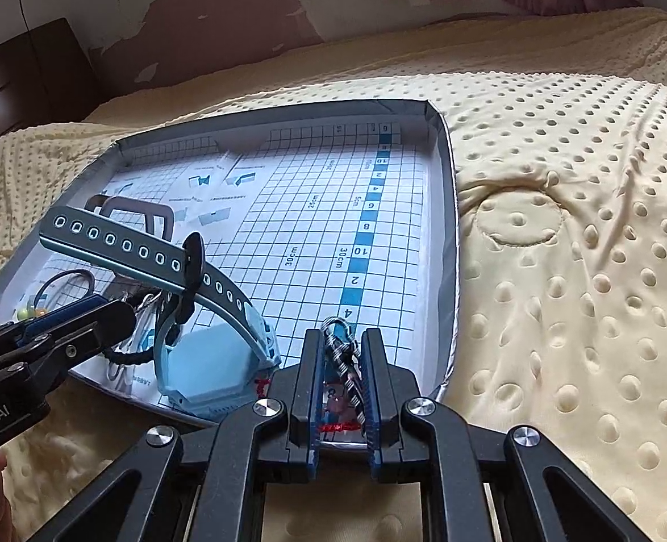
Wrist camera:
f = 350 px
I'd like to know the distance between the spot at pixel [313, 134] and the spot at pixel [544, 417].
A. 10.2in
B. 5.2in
A.
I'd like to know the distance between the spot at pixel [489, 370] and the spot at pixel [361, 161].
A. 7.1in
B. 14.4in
A.
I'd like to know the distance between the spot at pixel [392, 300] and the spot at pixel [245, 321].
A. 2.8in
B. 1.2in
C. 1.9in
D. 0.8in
A.
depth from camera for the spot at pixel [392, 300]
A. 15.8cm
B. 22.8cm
A.
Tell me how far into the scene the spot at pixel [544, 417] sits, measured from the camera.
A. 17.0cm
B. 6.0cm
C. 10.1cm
C.
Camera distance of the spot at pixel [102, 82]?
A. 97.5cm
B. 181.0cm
A.
